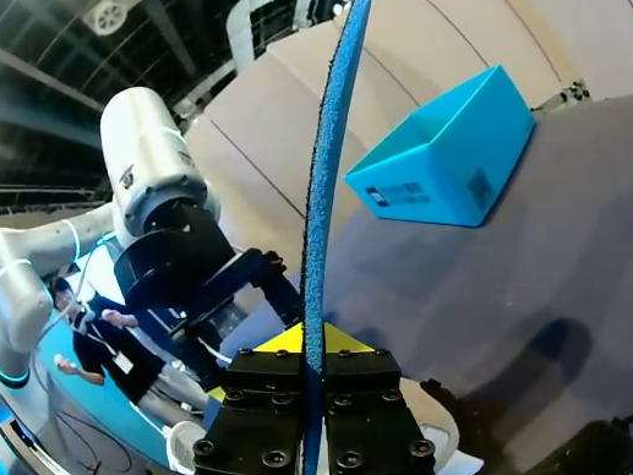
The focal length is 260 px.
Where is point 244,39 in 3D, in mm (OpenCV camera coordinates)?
(-1645, -4484, 4425)

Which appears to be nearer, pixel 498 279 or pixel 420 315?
pixel 498 279

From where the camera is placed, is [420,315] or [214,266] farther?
[420,315]

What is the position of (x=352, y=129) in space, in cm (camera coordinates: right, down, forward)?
(24.7, -74.9, 166.4)

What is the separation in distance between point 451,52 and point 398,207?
208.4 centimetres

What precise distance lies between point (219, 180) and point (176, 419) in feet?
5.441

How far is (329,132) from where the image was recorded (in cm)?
7.3

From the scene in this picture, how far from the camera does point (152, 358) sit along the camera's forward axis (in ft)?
3.760

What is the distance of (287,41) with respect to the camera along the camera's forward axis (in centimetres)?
150.8

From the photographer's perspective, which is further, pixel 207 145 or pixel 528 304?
pixel 207 145

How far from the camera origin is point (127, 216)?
19.0cm

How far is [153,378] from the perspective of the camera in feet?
3.473

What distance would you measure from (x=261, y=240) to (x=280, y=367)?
190.3cm

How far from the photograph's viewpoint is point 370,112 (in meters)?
1.732

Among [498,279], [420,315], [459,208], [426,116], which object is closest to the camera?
[498,279]

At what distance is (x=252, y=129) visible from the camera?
169.5 cm

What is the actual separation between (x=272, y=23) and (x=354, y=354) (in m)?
6.796

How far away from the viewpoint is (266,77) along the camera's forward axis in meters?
1.574

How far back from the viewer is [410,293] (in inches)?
13.39

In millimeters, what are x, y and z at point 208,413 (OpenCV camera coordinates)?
(-245, 405, 453)

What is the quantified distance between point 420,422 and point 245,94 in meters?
1.975

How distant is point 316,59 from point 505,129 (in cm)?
175.1

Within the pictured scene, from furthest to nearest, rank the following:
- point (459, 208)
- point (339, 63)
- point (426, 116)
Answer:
point (426, 116), point (459, 208), point (339, 63)
